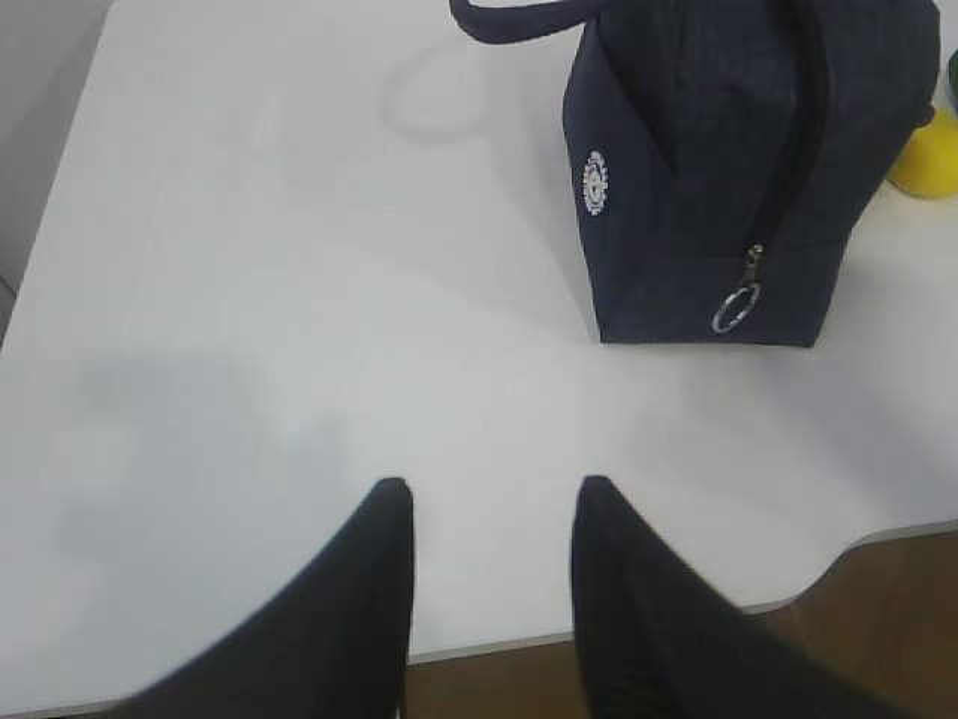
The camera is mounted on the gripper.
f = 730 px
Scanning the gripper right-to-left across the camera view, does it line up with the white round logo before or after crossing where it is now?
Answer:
before
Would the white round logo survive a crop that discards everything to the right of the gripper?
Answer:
no
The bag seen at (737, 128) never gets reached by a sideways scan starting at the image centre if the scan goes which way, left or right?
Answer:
left
